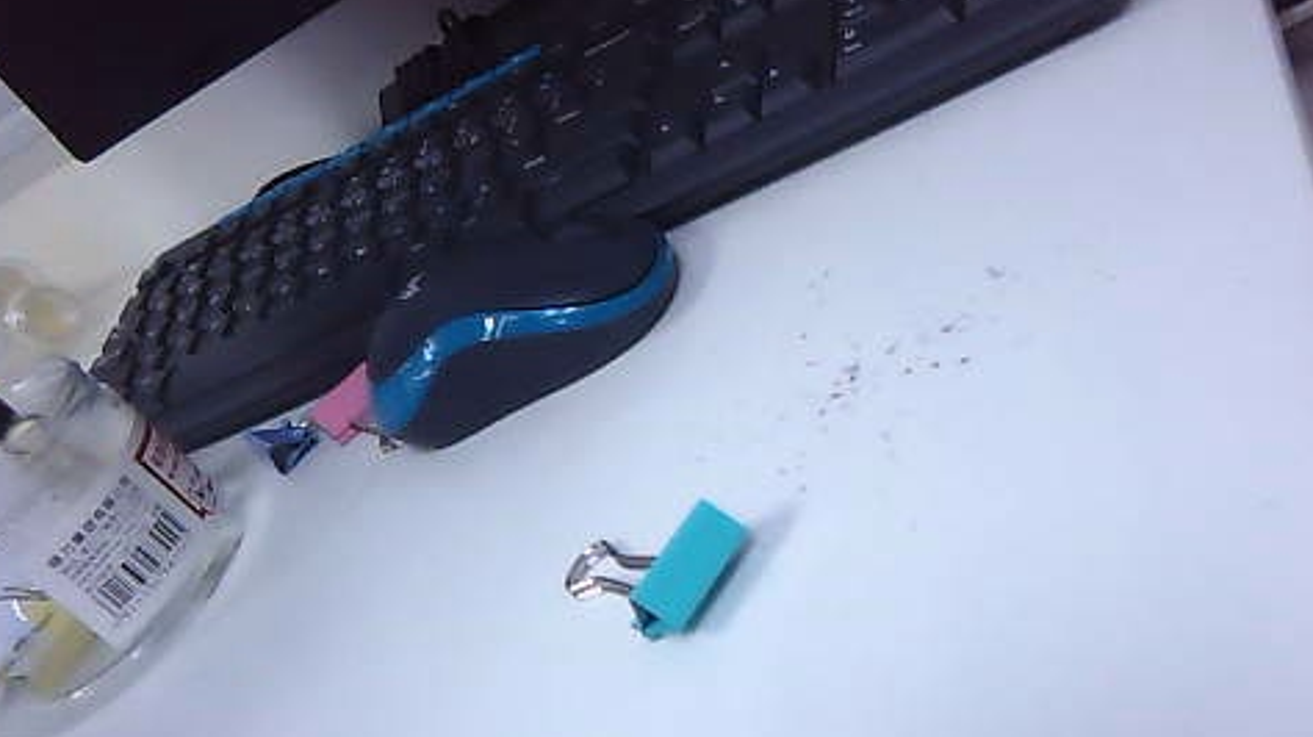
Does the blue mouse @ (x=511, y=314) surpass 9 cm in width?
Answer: No.
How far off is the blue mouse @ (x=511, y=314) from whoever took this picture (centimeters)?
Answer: Roughly 33.8 cm from the viewpoint.
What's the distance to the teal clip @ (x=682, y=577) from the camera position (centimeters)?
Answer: It's roughly 24.2 cm from the lens.
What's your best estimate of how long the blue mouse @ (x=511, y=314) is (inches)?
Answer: It's 3.7 in long.
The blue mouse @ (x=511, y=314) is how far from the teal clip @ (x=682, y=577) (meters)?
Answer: Estimated: 0.126 m.
